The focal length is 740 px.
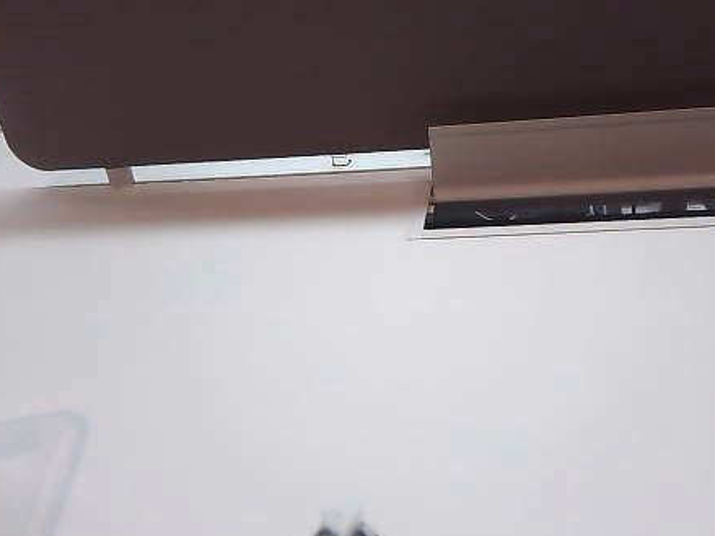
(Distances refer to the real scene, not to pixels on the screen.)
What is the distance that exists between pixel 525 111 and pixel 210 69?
282 mm

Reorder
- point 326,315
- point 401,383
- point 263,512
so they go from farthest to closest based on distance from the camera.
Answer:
point 326,315, point 401,383, point 263,512

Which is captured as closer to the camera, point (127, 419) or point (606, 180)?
point (127, 419)

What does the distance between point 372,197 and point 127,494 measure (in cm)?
36.5

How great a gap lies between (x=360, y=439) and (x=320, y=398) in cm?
4.3

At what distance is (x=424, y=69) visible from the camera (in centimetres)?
63.8

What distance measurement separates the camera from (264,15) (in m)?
0.636

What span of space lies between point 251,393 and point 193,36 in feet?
1.211

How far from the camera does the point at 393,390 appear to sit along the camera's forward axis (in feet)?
1.330

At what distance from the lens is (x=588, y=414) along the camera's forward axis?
36.7 cm

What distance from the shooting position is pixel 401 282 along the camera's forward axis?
20.26 inches

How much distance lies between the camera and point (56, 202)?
0.741 meters

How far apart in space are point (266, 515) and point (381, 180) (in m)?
0.414

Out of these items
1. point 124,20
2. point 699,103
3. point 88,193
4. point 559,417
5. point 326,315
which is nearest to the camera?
point 559,417

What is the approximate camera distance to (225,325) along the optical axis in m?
0.491

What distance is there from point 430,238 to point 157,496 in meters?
0.292

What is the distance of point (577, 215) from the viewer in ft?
1.888

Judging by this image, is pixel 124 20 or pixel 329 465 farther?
pixel 124 20

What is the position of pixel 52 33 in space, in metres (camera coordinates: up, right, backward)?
(0.208, -0.268, -0.676)

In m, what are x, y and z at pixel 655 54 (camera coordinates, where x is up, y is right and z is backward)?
(0.178, 0.248, -0.602)

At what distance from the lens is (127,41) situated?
668 mm

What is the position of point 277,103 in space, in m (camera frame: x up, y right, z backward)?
(0.149, -0.072, -0.676)

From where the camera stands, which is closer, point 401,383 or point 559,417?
point 559,417
